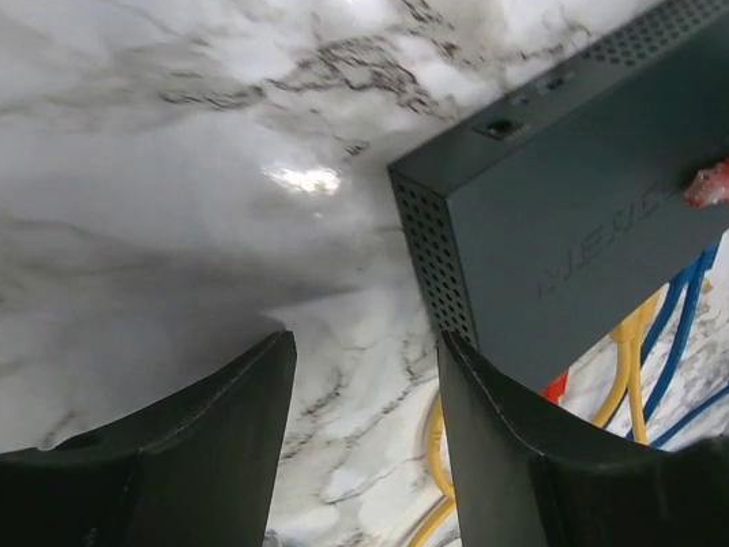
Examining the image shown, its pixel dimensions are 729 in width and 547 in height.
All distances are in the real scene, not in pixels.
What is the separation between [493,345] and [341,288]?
0.050 metres

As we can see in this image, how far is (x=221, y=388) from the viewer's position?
0.100 metres

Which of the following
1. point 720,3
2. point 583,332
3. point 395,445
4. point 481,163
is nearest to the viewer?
point 481,163

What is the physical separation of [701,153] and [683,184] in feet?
0.039

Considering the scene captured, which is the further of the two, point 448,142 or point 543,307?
point 543,307

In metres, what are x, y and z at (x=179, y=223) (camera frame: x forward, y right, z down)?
(0.118, -0.041, -0.011)

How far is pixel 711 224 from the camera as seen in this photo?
211 millimetres

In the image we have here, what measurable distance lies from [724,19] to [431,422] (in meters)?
0.171

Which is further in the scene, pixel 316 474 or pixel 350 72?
pixel 316 474

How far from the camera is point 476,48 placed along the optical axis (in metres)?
0.140

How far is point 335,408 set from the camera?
182 millimetres

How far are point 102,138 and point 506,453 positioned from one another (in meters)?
0.090

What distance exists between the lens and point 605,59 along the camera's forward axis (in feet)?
0.499

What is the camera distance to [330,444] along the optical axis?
7.48 inches

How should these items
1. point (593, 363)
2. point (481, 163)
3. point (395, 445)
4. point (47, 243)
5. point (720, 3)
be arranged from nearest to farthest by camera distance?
point (47, 243) → point (481, 163) → point (720, 3) → point (395, 445) → point (593, 363)

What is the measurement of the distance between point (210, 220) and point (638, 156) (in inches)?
5.01

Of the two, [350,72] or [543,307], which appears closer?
[350,72]

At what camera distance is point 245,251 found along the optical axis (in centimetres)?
13.1

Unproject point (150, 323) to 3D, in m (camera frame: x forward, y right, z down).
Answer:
(0.126, -0.050, 0.012)

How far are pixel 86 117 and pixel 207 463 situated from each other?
6.6cm

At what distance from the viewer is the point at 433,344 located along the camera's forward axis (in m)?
0.195

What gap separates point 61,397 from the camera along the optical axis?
0.123 m

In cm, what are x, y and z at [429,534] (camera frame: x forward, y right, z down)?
(26.8, 3.3, 13.2)
